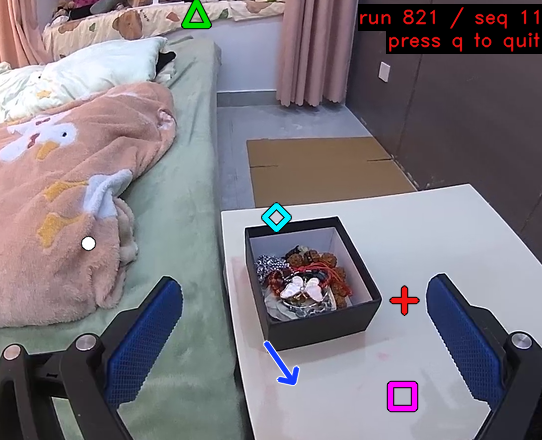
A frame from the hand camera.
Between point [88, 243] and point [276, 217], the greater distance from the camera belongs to point [276, 217].
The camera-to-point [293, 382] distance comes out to 25.5 centimeters.
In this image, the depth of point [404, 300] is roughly 32.2 centimeters.
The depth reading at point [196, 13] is 139.0 centimeters.
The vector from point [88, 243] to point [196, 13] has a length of 160.6 centimeters.
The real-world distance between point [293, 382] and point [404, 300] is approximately 16.0 centimeters.
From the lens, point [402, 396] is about 23.7 centimeters away.
